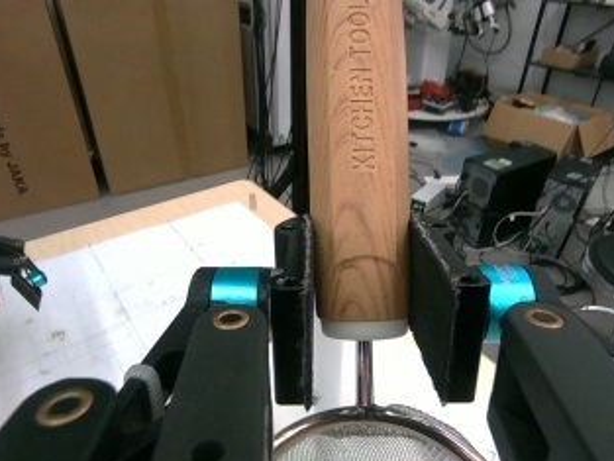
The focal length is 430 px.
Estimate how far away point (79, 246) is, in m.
0.700
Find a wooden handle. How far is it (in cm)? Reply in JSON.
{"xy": [358, 106], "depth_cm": 9.6}
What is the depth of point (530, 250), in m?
1.834
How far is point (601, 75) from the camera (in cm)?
278.2
